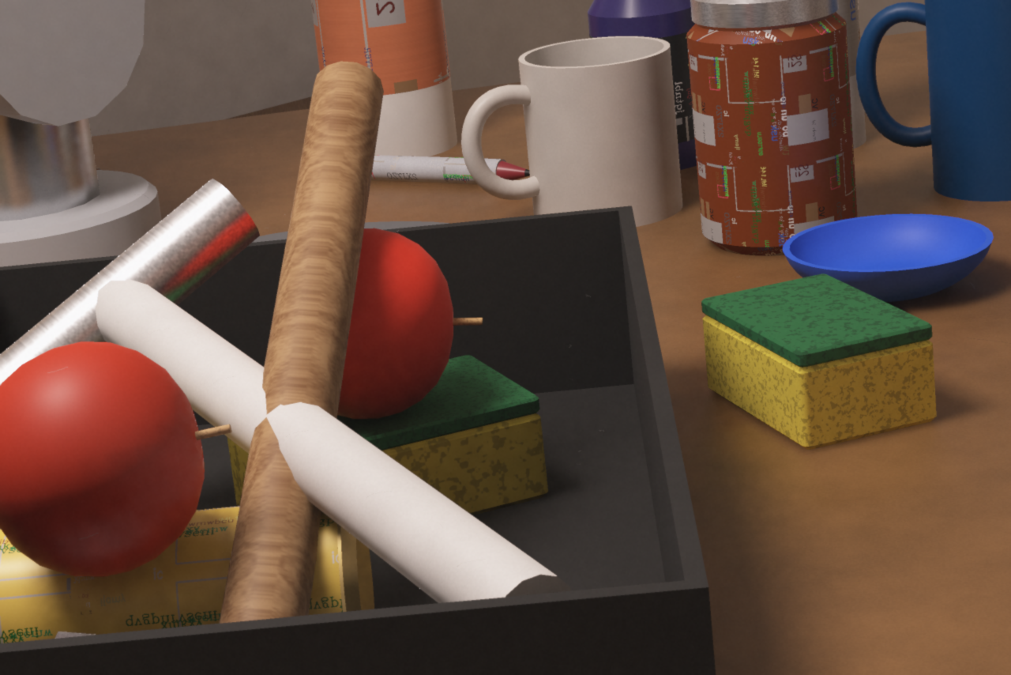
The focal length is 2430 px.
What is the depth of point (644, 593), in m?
0.596
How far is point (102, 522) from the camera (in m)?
0.672
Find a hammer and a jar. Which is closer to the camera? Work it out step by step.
Hammer: pixel (301, 429), depth ≈ 72.4 cm
Jar: pixel (770, 120), depth ≈ 111.7 cm
Comparison: 72.4 < 111.7
Answer: hammer
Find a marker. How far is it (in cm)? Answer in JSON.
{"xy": [437, 169], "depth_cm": 134.0}
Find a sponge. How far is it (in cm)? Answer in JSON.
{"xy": [820, 360], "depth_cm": 88.2}
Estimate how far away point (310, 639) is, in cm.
59.9
